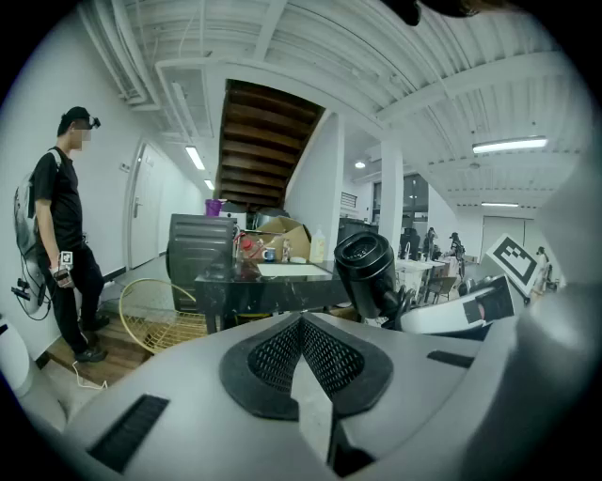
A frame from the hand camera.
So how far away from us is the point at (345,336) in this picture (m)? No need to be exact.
0.07 meters
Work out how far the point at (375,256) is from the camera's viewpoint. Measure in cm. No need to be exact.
13 centimeters
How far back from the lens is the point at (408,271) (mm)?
1415 millimeters
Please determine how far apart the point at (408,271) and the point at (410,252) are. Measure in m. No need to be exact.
1.02 meters
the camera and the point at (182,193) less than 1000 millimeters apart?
No
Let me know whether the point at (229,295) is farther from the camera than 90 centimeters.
No
